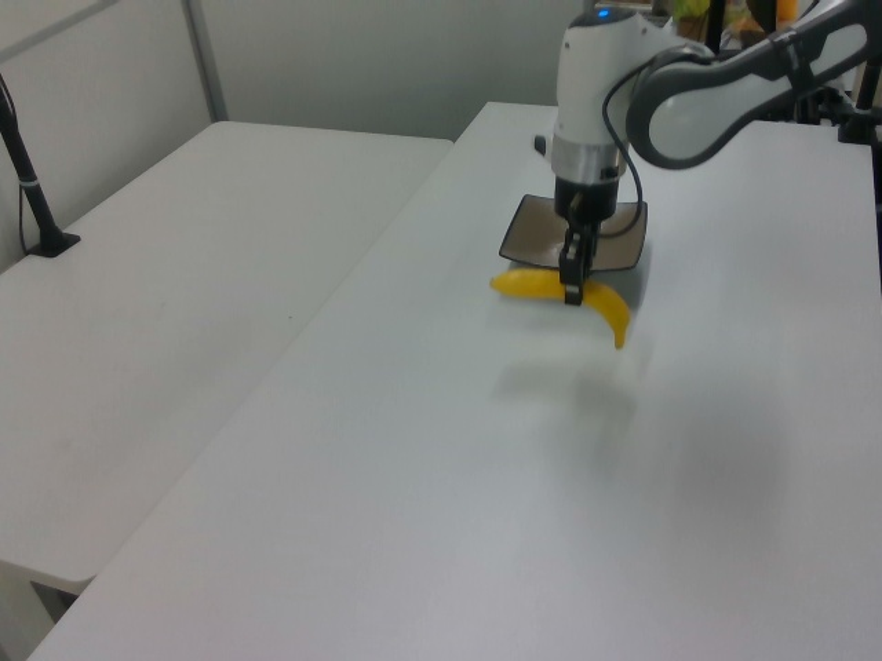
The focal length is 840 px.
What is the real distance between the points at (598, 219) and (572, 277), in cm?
8.2
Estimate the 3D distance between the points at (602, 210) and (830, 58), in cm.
29.2
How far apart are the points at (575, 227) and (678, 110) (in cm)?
22.3
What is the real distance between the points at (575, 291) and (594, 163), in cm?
18.2
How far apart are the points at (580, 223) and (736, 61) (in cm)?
26.3
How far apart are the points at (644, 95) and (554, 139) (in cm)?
15.5
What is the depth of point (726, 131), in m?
0.823
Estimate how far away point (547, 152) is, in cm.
100.0
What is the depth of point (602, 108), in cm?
90.9
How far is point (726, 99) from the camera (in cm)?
80.4
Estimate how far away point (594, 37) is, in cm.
87.2
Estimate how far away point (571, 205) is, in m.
0.990
